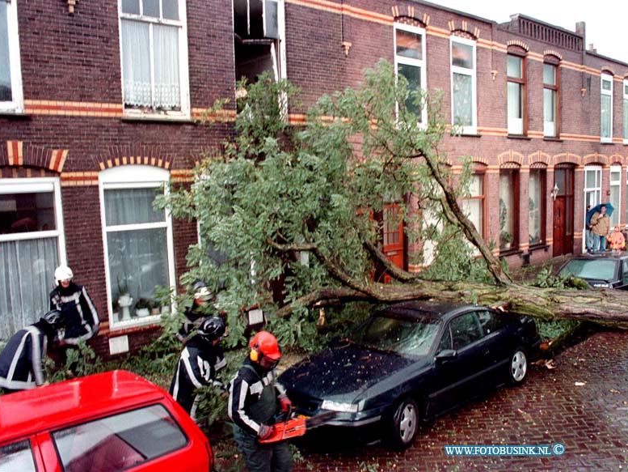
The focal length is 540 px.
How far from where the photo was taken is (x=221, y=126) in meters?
10.4

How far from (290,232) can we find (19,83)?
191 inches

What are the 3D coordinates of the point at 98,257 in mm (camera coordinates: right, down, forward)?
(-3632, 368, 9110)

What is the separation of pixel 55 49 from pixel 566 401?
369 inches

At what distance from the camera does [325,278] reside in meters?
8.12

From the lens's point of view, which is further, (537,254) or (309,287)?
(537,254)

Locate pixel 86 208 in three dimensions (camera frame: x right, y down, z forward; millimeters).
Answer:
(-3766, -455, 8977)

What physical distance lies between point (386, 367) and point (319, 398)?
96 cm

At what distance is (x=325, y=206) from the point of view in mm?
8234

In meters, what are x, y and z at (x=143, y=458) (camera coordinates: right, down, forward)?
(-1.23, 1.60, 3.89)

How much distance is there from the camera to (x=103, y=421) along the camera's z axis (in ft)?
12.7

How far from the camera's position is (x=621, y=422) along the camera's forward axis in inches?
273

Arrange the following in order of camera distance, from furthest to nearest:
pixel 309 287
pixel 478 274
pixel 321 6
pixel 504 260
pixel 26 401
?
pixel 504 260, pixel 321 6, pixel 478 274, pixel 309 287, pixel 26 401

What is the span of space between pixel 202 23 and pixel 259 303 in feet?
18.8

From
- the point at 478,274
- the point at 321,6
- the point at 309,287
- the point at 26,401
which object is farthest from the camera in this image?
the point at 321,6

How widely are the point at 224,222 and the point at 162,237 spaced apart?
324 cm

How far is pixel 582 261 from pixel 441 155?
5.25 m

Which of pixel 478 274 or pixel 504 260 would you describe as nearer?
pixel 478 274

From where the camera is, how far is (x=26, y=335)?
580cm

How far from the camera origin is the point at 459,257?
9.10 m

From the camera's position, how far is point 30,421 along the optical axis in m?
3.66

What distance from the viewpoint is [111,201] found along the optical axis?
369 inches

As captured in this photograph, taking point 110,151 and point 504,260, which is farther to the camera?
point 504,260
